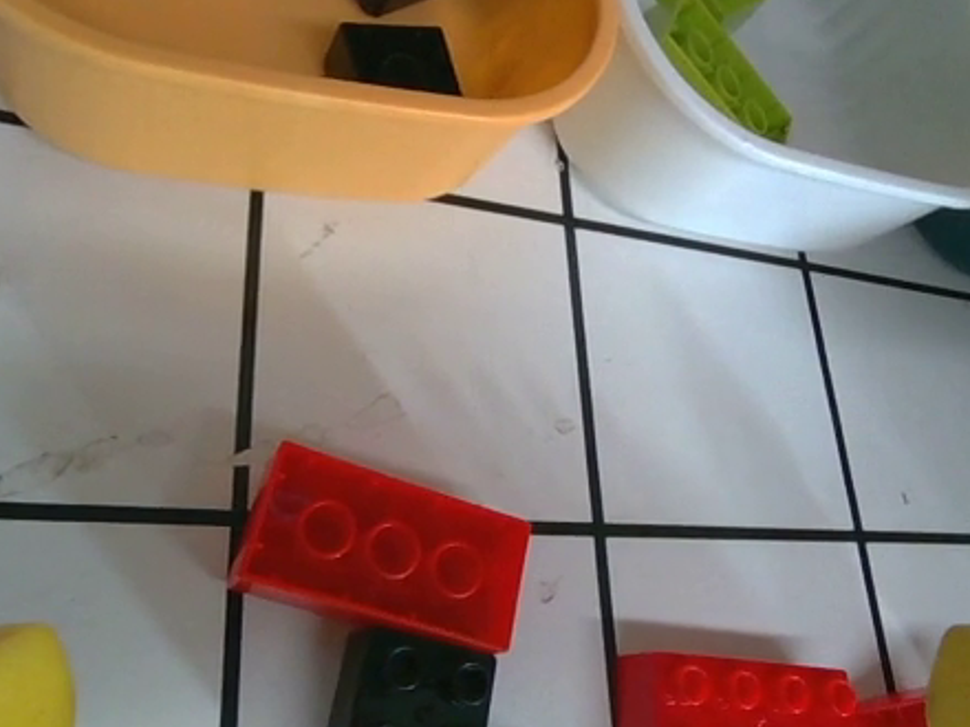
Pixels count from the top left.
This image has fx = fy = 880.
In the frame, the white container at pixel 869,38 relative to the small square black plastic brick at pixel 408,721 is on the right.
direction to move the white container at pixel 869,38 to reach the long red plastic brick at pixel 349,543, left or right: left
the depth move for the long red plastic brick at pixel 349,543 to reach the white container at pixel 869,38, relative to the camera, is farther
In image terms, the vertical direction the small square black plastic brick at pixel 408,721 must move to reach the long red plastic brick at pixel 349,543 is up.
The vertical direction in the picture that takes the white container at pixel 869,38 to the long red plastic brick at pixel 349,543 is down.
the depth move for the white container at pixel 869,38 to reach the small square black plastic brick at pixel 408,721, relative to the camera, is closer
